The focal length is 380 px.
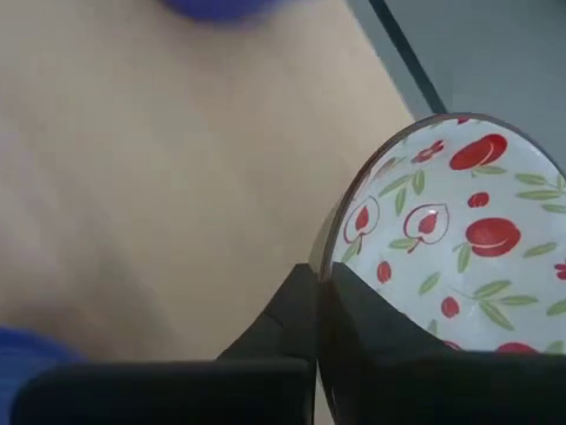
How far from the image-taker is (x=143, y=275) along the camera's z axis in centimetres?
17.2

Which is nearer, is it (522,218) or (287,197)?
(522,218)

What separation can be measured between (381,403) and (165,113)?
16.7cm

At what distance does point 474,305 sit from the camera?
0.14m

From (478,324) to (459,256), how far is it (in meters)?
0.03

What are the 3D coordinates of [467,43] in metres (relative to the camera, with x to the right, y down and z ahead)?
(0.775, -0.711, 1.612)

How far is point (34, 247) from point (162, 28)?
0.393ft

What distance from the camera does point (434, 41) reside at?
1.54 metres

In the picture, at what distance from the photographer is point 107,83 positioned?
0.584 feet

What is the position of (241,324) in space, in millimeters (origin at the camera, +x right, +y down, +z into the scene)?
(-20, 54, 186)

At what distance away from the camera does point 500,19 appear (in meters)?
1.71

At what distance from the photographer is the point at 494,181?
0.13 metres

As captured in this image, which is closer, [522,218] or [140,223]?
[522,218]

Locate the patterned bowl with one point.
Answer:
[472,236]

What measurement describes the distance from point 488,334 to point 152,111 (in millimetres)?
172

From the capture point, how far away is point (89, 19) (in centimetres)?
17.9

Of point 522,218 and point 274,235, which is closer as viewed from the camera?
point 522,218

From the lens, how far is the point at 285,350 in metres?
0.06
